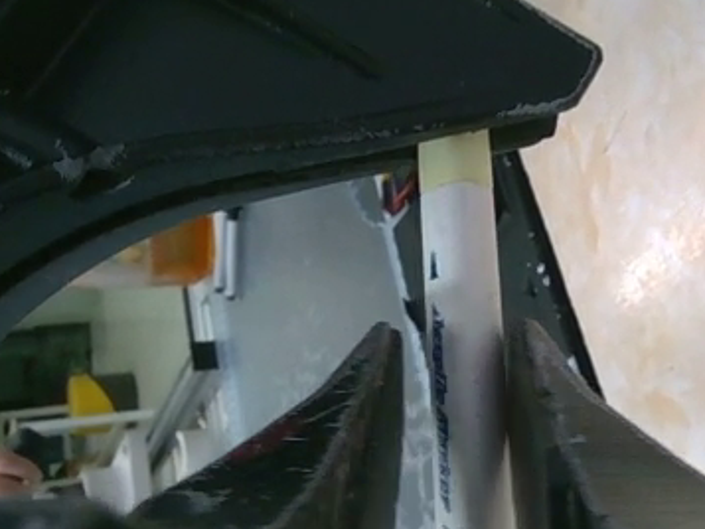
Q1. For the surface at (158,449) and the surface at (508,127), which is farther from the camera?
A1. The surface at (158,449) is deeper.

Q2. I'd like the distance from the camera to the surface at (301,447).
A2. Roughly 9.2 cm.

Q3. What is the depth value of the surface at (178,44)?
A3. Close to 13.9 cm.

